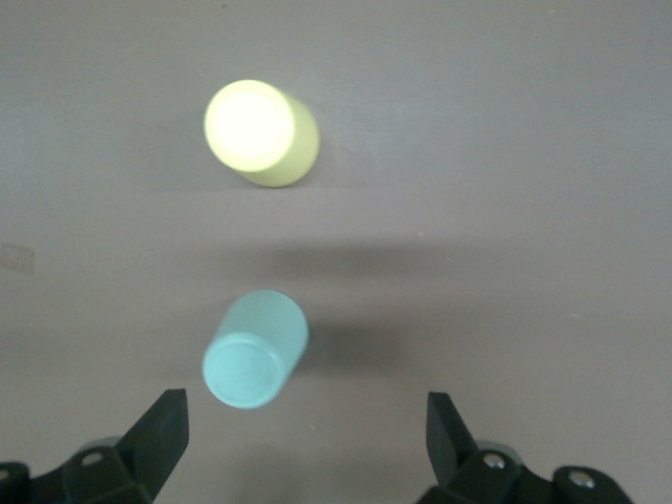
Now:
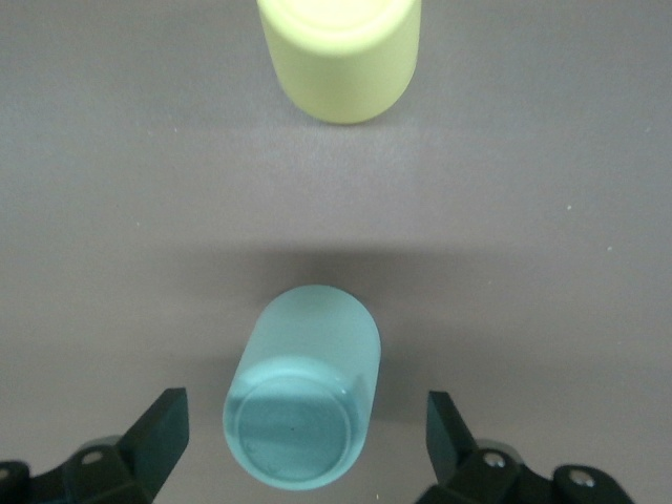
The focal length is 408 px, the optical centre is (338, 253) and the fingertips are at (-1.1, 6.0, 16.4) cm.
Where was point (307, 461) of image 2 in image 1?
[250, 390]
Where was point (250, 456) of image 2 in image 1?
[218, 389]
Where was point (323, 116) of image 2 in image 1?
[261, 183]
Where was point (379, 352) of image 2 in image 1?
[305, 330]
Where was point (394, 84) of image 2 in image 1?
[300, 168]
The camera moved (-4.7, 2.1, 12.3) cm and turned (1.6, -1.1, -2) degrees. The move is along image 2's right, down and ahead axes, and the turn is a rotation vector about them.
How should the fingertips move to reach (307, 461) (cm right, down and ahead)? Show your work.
In image 1: (250, 390)
Lens distortion: small
Without the rotation = (250, 390) rotated by (-1.6, 1.1, 2) degrees = (252, 399)
Disparity in y = 399 - 461 = -62 px
Pixels from centre = 399 - 253 = 146 px
Depth = (focal length × move down - pixels from centre × move ahead) / disparity = (408 × 2.1 - 146 × 12.3) / (-62) = (856.8 - 1795.8) / (-62) = -939 / (-62) = 15.1 cm
Right of the camera = (x - centre x) × depth / focal length = (307 - 338) × 15.1 / 408 = -1.1 cm
Down from the camera = (y - centre y) × depth / focal length = (461 - 253) × 15.1 / 408 = 7.7 cm
From the fingertips = (right, down, depth) - fingertips = (-1.1, 7.7, 15.1) - (-1.1, 6.0, 16.4) = (0.0, 1.7, -1.3) cm
Would closing now pinch that exact spot? maybe
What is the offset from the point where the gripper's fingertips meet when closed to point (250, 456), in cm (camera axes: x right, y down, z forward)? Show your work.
In image 1: (218, 389)
Lens distortion: small
Without the rotation = (218, 389) rotated by (-1.6, 1.1, 2) degrees = (220, 397)
Disparity in y = 397 - 456 = -59 px
Pixels from centre = 397 - 253 = 144 px
Depth = (focal length × move down - pixels from centre × move ahead) / disparity = (408 × 2.1 - 144 × 12.3) / (-59) = (856.8 - 1771.2) / (-59) = -914.4 / (-59) = 15.5 cm
Right of the camera = (x - centre x) × depth / focal length = (250 - 338) × 15.5 / 408 = -3.3 cm
Down from the camera = (y - centre y) × depth / focal length = (456 - 253) × 15.5 / 408 = 7.7 cm
From the fingertips = (right, down, depth) - fingertips = (-3.3, 7.7, 15.5) - (-1.1, 6.0, 16.4) = (-2.2, 1.7, -0.9) cm
Would closing now pinch that exact spot? maybe
